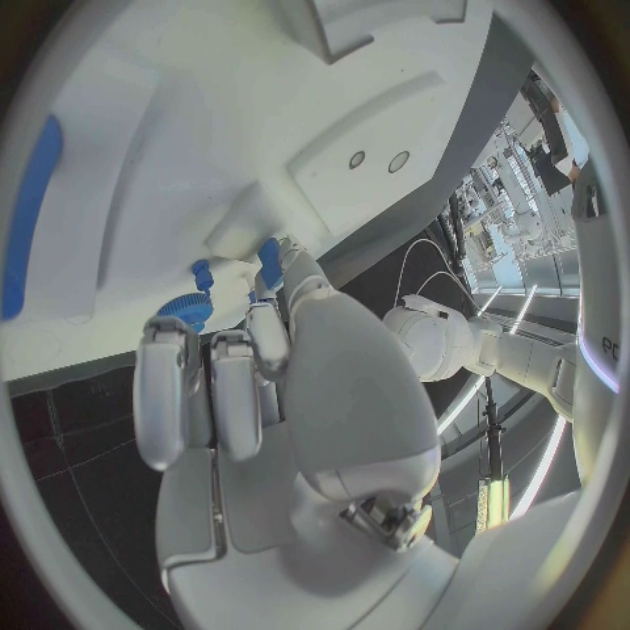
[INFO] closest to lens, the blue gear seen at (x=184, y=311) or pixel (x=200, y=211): Pixel (x=200, y=211).
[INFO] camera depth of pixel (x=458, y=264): 21.1 inches.
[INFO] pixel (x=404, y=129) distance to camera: 3.4 inches.
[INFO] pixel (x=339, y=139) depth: 3.1 inches.
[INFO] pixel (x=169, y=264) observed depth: 3.8 inches.
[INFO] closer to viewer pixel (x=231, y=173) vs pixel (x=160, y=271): Pixel (x=231, y=173).
